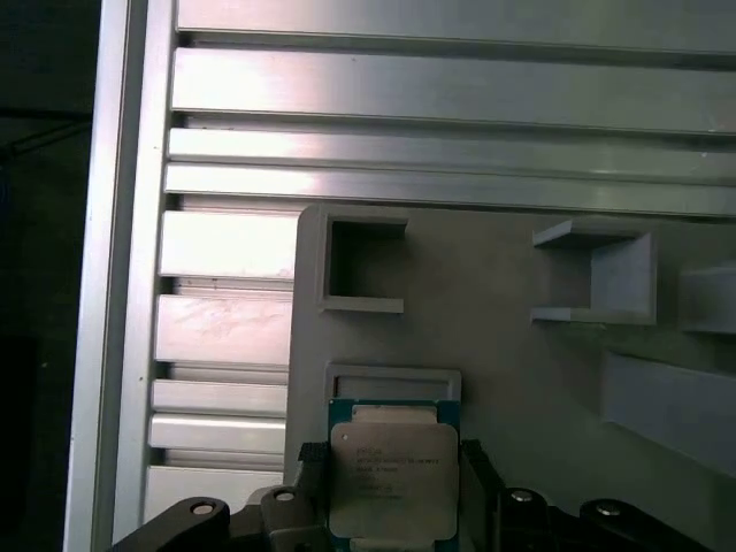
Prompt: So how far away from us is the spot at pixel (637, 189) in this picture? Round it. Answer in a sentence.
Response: The depth is 22cm.

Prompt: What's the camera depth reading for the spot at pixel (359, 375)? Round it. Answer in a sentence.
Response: I'd say 19cm.

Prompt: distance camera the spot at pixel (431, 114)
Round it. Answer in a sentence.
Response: The depth is 22cm.

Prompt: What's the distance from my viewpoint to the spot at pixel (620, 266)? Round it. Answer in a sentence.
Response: I'd estimate 18cm.

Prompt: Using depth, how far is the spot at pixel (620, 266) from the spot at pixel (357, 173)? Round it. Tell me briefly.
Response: About 12cm, straight-line.

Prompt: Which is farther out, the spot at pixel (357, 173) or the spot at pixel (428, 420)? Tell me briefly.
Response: Probably the spot at pixel (357, 173).

